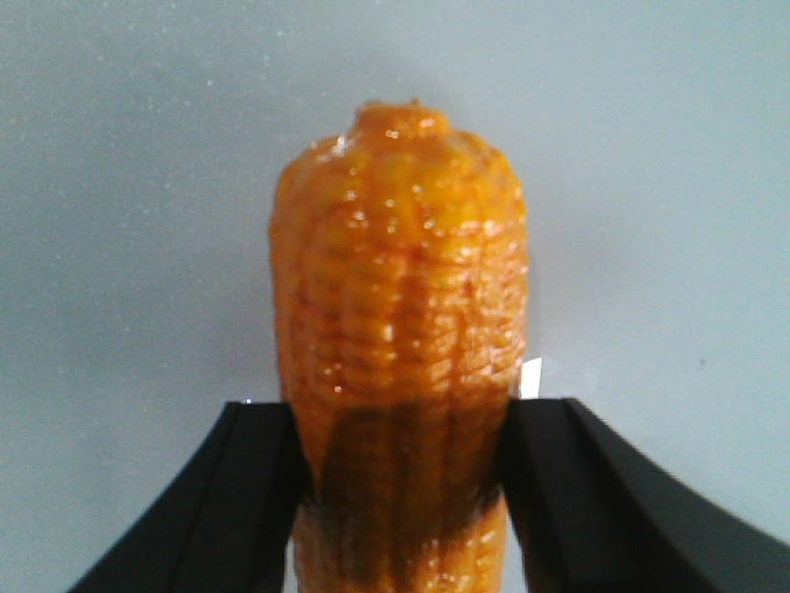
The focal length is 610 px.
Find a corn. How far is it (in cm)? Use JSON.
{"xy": [399, 229], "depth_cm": 8.7}
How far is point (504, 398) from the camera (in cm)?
10.3
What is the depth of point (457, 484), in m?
0.10
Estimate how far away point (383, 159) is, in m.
0.09
